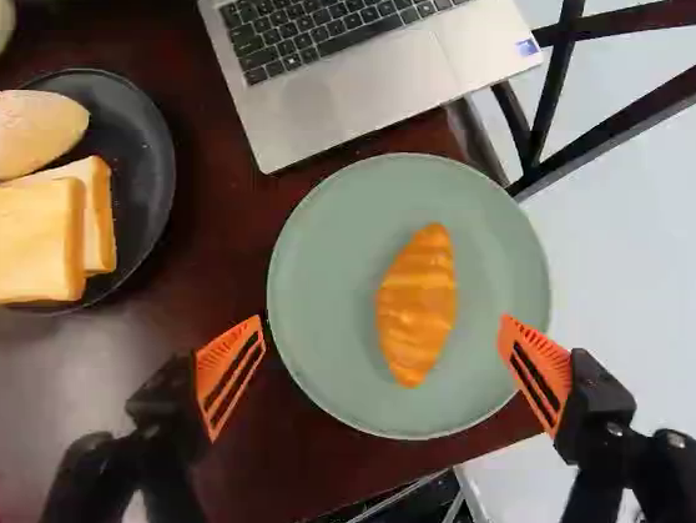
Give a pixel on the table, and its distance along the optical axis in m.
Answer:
[275, 476], 0.271 m

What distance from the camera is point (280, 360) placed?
11.15 inches

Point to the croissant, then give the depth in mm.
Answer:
(418, 306), 229 mm

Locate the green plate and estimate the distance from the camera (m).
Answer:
(324, 226), 0.282 m

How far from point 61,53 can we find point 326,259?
1.277 feet

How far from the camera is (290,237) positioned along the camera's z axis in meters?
0.28

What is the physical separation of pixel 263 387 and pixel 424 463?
0.16 metres

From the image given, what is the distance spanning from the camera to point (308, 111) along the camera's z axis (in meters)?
0.30

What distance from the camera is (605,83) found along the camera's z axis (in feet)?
3.01

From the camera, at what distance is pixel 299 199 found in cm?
30.0

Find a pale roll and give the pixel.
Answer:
[25,134]

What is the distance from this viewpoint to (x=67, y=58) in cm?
35.1

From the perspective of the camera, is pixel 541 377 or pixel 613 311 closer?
pixel 541 377

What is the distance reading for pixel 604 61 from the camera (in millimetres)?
927

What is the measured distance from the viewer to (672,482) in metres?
0.08

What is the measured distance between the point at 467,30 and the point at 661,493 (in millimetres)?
373

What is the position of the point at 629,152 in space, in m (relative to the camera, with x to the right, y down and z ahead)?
(0.958, -0.373, 0.901)

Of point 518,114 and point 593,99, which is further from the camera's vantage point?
point 593,99

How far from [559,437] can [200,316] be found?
0.962 feet

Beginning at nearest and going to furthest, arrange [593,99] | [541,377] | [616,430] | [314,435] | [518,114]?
[616,430], [541,377], [314,435], [518,114], [593,99]

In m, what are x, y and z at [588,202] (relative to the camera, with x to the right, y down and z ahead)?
(0.795, -0.196, 0.898)
